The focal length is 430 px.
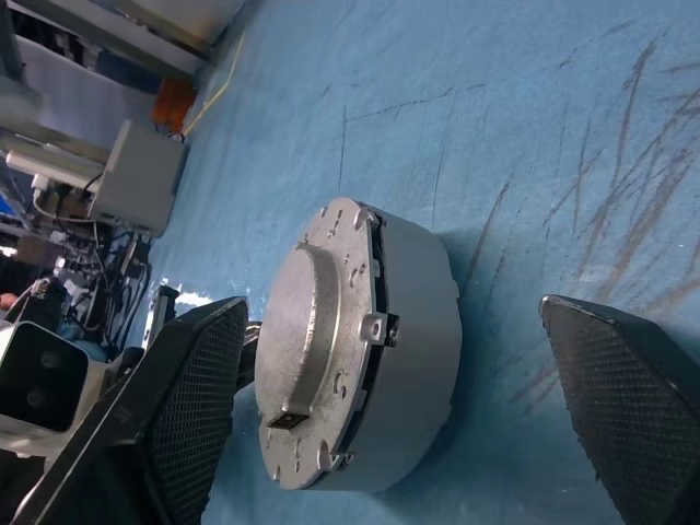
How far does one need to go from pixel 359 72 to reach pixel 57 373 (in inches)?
9.23

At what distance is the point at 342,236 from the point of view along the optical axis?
0.122 m

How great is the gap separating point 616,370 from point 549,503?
0.042 metres

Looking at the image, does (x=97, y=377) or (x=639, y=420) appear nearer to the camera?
(x=639, y=420)

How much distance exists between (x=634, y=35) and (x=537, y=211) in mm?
54

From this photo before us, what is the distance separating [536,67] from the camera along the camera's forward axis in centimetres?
14.6

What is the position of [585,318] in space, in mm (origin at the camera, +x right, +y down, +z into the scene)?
(46, 10, 82)

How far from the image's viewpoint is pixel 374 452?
10.9cm

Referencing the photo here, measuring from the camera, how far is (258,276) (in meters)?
0.292

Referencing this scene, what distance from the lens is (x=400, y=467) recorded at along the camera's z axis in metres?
0.114

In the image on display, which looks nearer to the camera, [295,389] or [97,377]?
[295,389]

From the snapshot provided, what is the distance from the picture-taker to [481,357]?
0.125 meters

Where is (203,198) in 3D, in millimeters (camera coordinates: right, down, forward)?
(-172, -79, 518)

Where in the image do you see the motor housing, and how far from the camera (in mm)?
[411,360], 101 mm

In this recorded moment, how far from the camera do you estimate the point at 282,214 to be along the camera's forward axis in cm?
29.1

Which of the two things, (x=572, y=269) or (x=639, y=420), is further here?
(x=572, y=269)

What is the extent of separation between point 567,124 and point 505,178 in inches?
0.92

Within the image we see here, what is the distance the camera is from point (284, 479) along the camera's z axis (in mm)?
121
